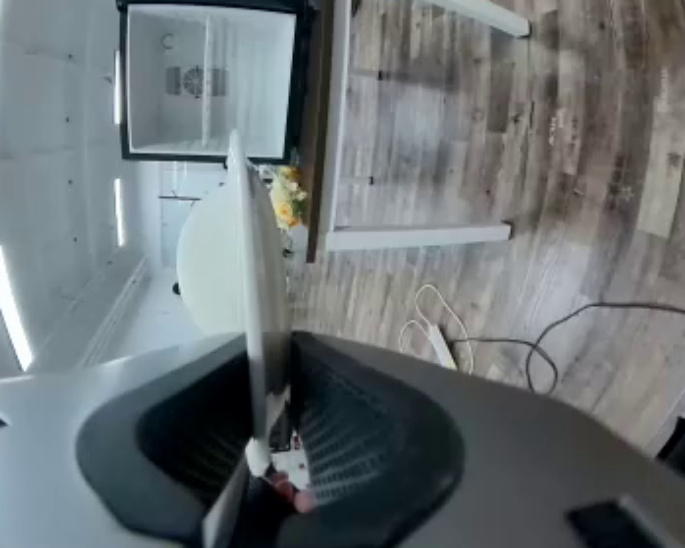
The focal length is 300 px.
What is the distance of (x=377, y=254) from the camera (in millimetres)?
2005

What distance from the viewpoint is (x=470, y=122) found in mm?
1133

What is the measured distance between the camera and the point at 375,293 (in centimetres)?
207.6

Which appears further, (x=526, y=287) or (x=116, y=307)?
(x=116, y=307)

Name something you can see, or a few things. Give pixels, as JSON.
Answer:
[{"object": "plate", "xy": [250, 266]}]

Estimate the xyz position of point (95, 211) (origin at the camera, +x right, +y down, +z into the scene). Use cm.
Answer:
(-404.2, -82.6, 378.5)

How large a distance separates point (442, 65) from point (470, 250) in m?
0.88

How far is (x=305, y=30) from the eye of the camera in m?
0.57

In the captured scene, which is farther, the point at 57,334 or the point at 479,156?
the point at 57,334

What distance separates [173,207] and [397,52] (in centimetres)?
445.2

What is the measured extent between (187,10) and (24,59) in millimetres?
3531

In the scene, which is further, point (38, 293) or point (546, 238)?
point (38, 293)

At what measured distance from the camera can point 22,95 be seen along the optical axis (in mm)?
1665

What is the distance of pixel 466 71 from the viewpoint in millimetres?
1074

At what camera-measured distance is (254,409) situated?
10.5 centimetres

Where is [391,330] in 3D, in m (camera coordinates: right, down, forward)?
(0.303, 0.354, 1.903)

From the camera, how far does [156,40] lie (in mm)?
568

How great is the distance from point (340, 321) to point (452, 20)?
232.9cm
